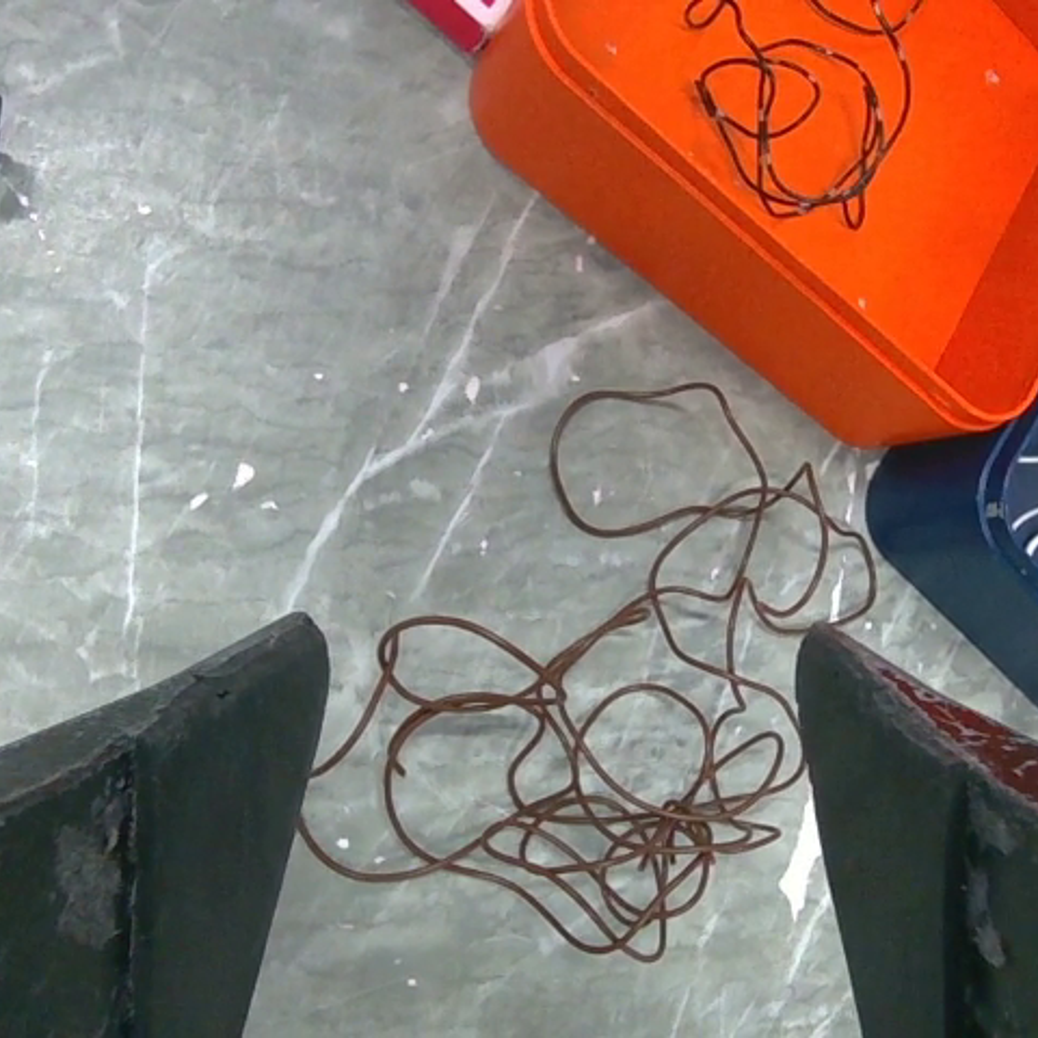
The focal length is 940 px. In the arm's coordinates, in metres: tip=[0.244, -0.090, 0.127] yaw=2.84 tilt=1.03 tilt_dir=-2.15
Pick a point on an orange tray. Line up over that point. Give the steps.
Orange tray: pixel (818, 282)
Going straight down, the gripper lands at: (396, 618)
Offset right in the image ≈ 0.096 m
Offset up in the image ≈ 0.091 m
Image right, in the arm's axes = (cos(yaw), sin(yaw)) = (cos(2.84), sin(2.84)) = (-0.955, 0.297)
Image up, in the arm's axes = (-sin(yaw), cos(yaw)) = (-0.297, -0.955)
Move = offset right × image right + offset up × image up = 0.096 × (-0.955, 0.297) + 0.091 × (-0.297, -0.955) = (-0.119, -0.058) m
Target = tip + move = (0.244, -0.090) + (-0.119, -0.058) = (0.125, -0.148) m
Distance to move = √((-0.119)² + (-0.058)²) = 0.132 m
Lined up before moving (within 0.02 m)? 0.132 ≥ 0.02, so no
